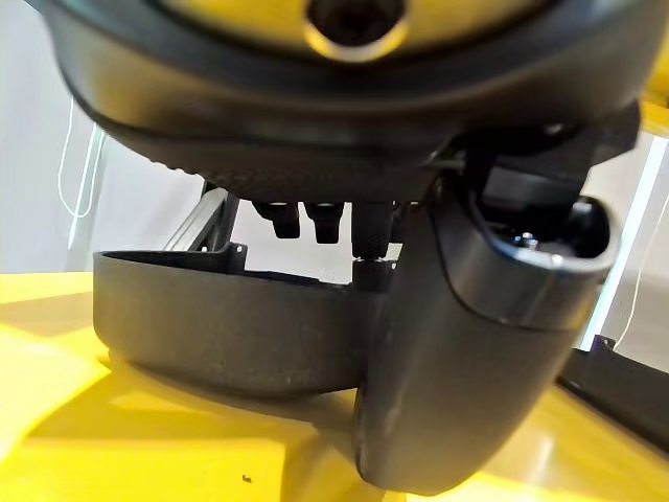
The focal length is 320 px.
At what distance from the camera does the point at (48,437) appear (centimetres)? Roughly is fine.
8 centimetres.
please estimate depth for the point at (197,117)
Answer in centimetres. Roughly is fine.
6 centimetres.
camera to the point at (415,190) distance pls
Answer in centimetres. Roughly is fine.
8 centimetres.
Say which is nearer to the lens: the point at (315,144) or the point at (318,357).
The point at (315,144).
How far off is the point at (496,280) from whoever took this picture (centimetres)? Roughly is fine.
6 centimetres.
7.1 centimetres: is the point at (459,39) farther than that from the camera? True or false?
False.
